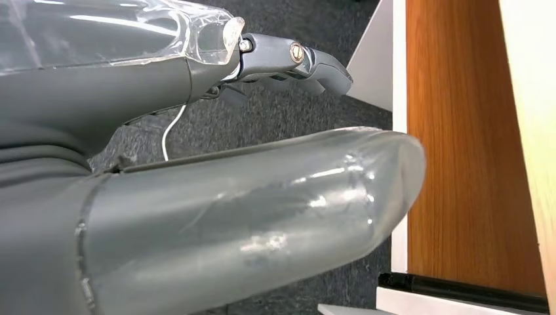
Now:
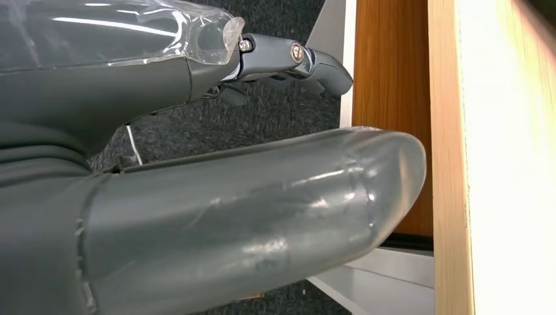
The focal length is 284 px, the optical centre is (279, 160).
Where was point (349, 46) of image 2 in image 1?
[399, 80]
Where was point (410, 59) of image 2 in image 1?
[463, 93]
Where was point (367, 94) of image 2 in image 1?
[421, 129]
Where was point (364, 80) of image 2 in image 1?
[418, 114]
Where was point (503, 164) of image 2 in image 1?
out of view
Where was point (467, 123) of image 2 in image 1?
out of view
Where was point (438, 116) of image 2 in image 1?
[534, 149]
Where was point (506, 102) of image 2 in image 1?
out of view
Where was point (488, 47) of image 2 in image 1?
out of view
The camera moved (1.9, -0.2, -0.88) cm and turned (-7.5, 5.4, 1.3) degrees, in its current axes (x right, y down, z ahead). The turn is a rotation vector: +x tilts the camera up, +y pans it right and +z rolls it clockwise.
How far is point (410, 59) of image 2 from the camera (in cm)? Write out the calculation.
In image 1: (463, 93)
Lens distortion: small
With the camera's turn undone = (463, 93) rotated by (7.5, -5.4, -1.3) degrees = (432, 53)
Shift in x = 432 − 410 = 22 px
Pixels from centre = 432 − 279 = 153 px
Depth = (focal length × move right − pixels from centre × move ahead) ÷ shift = (284 × 1.9 − 153 × (-0.88)) ÷ 22 = (539.6 − (-134.64)) ÷ 22 = 674.24 ÷ 22 = 30.6 cm
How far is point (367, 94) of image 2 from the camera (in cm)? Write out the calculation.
In image 1: (421, 129)
Lens distortion: small
With the camera's turn undone = (421, 129) rotated by (7.5, -5.4, -1.3) degrees = (391, 90)
Shift in x = 391 − 367 = 24 px
Pixels from centre = 391 − 279 = 112 px
Depth = (focal length × move right − pixels from centre × move ahead) ÷ shift = (284 × 1.9 − 112 × (-0.88)) ÷ 24 = (539.6 − (-98.56)) ÷ 24 = 638.16 ÷ 24 = 26.6 cm
